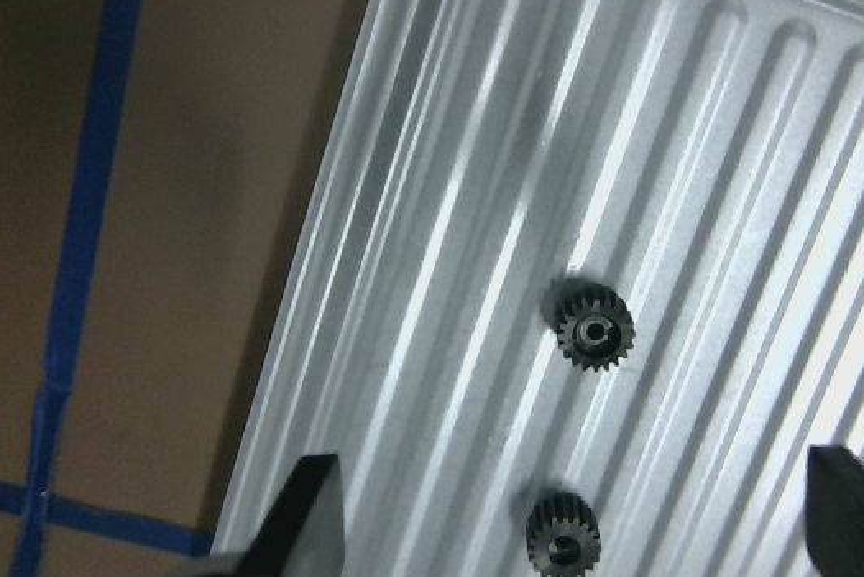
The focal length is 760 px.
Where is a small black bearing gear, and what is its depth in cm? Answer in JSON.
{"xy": [562, 530], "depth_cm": 21.9}
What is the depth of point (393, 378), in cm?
22.3
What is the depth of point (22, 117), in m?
0.212
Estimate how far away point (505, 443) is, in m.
0.227
